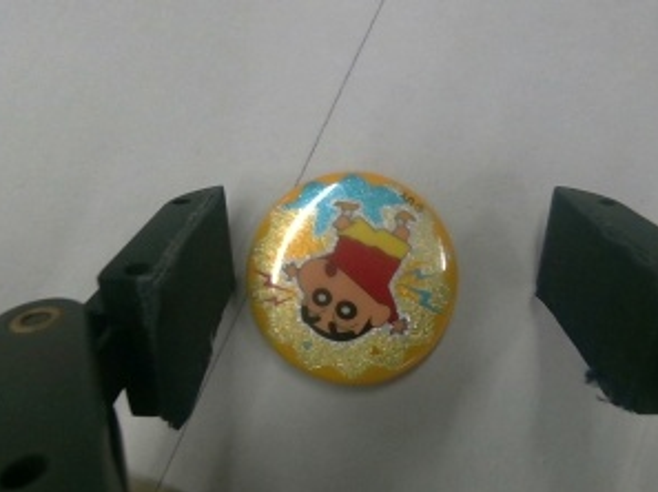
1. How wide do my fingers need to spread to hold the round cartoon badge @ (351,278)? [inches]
1.7 inches
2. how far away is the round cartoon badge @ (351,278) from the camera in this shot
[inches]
3.8 inches
